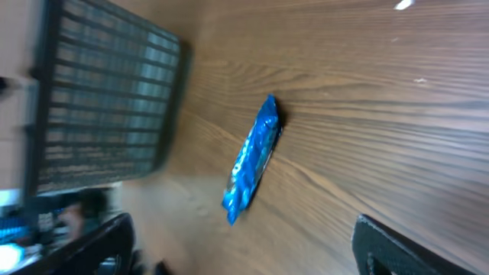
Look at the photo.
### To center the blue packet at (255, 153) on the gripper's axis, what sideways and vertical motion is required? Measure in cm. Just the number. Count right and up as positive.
(+1.7, -9.2)

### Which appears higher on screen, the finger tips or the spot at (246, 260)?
the finger tips

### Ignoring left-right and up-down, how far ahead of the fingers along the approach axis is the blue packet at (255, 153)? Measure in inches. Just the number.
9.1

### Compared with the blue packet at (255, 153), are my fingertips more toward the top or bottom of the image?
bottom

